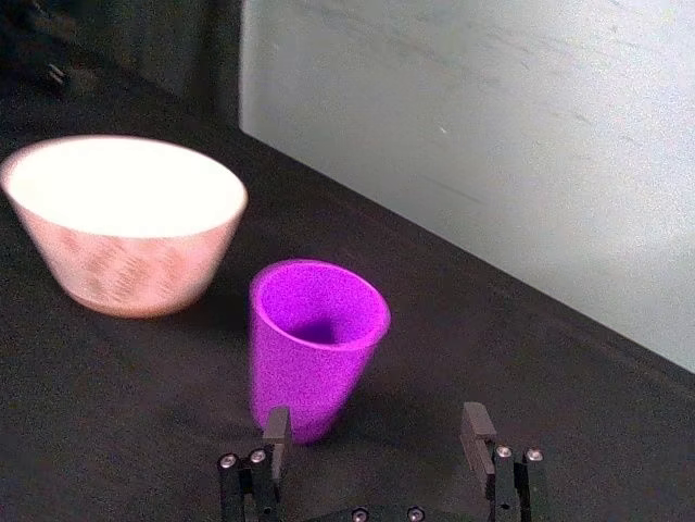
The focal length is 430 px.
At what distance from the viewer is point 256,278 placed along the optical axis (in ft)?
1.129

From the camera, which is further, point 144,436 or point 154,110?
point 154,110

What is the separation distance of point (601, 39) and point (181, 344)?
0.655m

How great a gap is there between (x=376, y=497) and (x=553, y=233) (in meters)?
0.603

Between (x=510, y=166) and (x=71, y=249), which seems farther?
(x=510, y=166)

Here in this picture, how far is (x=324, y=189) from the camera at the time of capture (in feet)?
1.660

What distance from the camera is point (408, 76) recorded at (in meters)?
0.750

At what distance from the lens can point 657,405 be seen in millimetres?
334

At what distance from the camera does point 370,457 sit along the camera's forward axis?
9.50 inches

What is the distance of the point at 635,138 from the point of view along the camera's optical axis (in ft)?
1.953

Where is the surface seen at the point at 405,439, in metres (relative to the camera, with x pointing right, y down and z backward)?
(0.035, 0.107, -0.256)

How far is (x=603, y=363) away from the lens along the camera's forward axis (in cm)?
36.1

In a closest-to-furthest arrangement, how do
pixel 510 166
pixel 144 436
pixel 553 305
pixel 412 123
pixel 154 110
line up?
pixel 144 436 → pixel 553 305 → pixel 154 110 → pixel 510 166 → pixel 412 123

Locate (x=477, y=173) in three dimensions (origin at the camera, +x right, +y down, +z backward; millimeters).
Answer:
(226, -153, -740)

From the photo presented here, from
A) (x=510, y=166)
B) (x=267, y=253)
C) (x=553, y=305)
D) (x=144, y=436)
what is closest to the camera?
(x=144, y=436)

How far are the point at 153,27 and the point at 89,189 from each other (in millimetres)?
704

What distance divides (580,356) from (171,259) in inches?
13.09

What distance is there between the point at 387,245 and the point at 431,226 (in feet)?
1.353

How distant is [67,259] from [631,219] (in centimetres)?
70.3

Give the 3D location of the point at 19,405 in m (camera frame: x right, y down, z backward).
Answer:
(-0.166, 0.073, -0.215)

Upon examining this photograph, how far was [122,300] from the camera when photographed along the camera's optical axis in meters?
0.257

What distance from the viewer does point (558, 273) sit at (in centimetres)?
71.8

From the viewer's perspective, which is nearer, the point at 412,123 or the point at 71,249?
the point at 71,249
